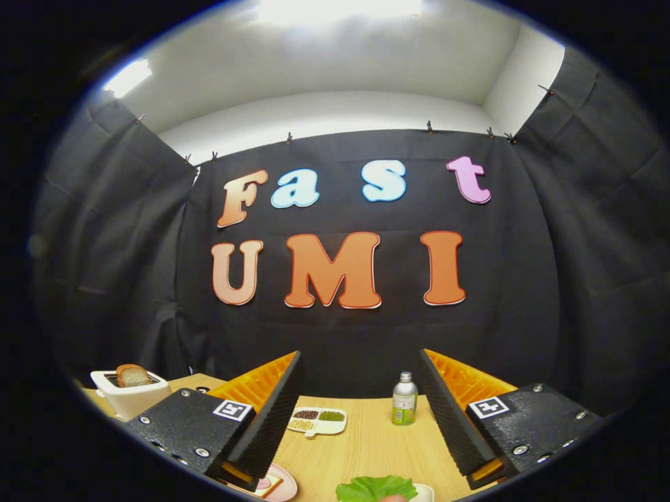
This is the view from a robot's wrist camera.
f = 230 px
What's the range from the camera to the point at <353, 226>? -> 36.2 inches
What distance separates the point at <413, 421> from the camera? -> 15.0 inches
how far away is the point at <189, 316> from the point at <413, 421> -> 43.8 inches
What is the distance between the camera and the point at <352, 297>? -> 31.8 inches
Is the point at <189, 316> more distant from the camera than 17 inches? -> Yes
